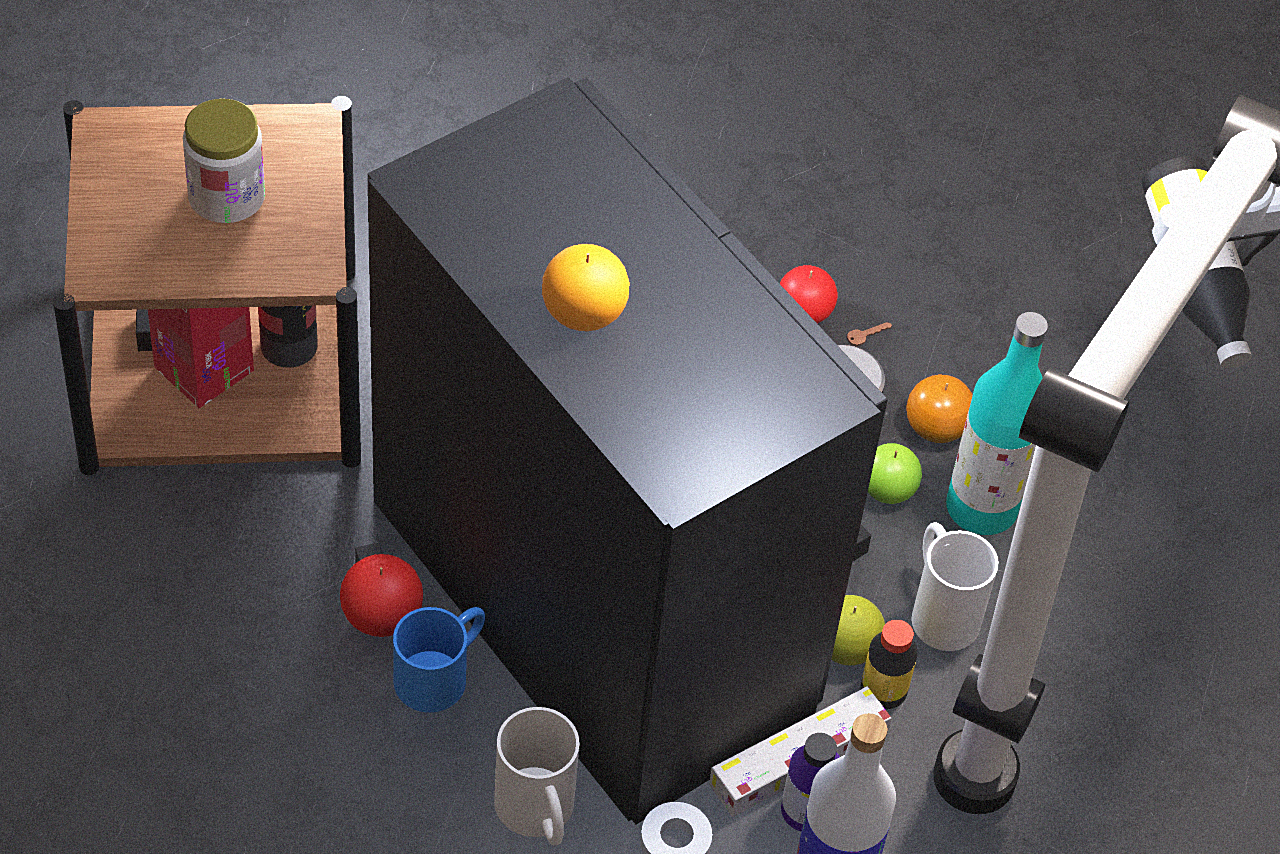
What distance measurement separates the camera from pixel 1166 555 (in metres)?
2.982

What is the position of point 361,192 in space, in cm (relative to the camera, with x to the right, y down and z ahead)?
(-30.9, -26.0, 320.9)

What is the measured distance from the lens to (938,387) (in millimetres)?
3011

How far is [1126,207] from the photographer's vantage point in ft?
10.718

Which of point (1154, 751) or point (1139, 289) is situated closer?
point (1139, 289)

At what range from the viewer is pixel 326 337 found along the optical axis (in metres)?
3.065

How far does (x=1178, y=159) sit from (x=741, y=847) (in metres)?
0.783

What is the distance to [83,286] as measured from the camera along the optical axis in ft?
9.058

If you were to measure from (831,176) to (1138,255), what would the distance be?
35.4cm

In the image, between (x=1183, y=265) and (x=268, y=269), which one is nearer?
(x=1183, y=265)

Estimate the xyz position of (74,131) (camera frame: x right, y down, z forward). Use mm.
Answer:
(-563, -294, 2878)

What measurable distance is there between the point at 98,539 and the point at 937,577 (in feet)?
2.760

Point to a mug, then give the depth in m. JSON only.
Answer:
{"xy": [536, 773], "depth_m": 2.778}

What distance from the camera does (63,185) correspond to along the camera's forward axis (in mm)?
3187

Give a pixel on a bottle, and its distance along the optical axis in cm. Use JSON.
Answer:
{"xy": [851, 797], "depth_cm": 253.6}

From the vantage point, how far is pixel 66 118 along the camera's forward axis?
289.8 cm

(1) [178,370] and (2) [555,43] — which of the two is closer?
(1) [178,370]

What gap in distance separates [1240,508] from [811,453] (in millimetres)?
779

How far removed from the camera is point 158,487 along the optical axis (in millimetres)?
2954
